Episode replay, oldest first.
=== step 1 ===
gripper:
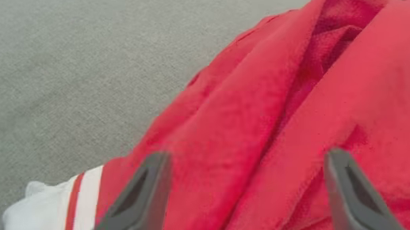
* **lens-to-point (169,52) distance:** 328mm
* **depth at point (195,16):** 372mm
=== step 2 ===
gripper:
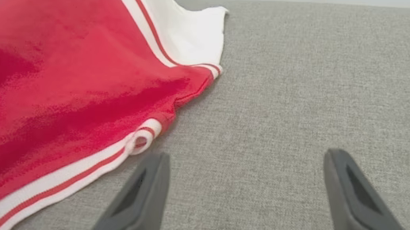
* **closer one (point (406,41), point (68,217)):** Point (68,217)
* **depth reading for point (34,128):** 190mm
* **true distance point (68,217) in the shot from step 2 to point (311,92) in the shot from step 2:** 146mm
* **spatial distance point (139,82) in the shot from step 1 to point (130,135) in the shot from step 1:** 55mm
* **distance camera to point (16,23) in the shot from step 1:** 385mm
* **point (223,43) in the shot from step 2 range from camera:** 285mm
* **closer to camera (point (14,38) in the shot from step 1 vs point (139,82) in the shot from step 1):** Point (139,82) in the shot from step 1
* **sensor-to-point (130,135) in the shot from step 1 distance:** 264mm
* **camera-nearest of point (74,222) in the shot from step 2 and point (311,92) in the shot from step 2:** Point (74,222) in the shot from step 2
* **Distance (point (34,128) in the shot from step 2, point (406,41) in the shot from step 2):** 246mm
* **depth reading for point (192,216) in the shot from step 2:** 171mm
